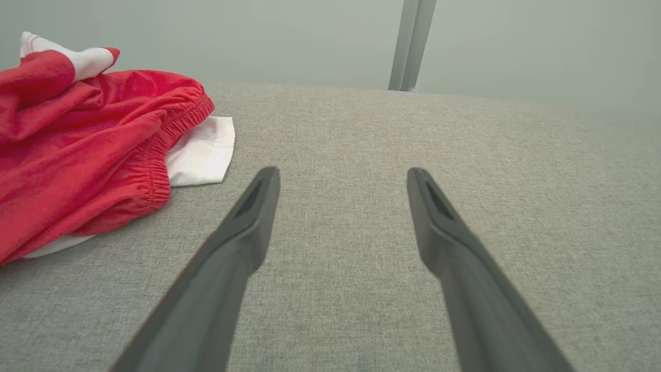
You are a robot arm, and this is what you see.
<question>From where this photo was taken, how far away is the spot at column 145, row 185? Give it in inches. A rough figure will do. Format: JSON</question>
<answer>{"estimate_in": 8}</answer>
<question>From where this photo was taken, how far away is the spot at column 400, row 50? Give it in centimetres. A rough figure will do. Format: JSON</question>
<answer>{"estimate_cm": 64}</answer>
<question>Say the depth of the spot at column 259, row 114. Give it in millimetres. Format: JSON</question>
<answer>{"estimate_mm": 317}</answer>
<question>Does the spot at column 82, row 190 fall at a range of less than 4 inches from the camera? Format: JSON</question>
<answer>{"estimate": false}</answer>
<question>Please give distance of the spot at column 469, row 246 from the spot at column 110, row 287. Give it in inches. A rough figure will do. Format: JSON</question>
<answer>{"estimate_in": 7}</answer>
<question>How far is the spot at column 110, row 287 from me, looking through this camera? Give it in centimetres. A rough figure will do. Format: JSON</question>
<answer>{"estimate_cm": 17}</answer>
